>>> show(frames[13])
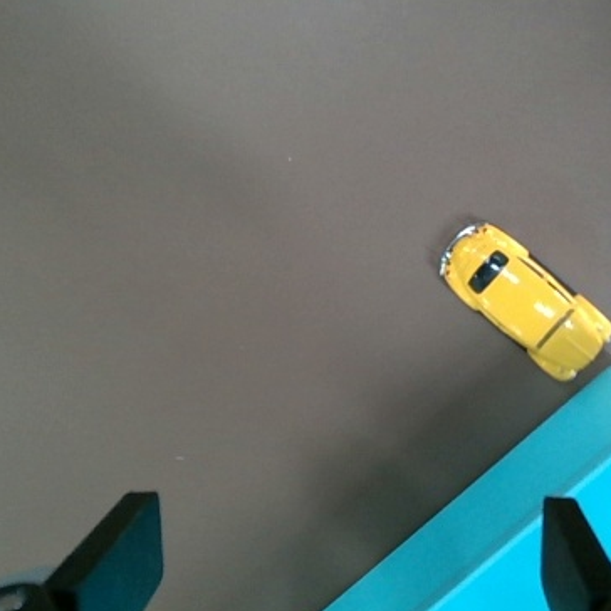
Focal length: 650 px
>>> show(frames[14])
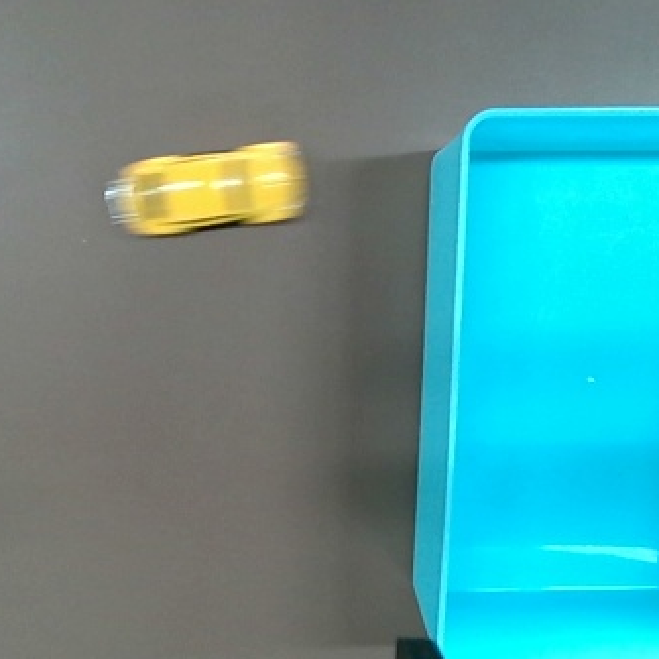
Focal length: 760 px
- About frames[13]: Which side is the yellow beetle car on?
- Right.
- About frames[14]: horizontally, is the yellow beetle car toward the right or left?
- Left.
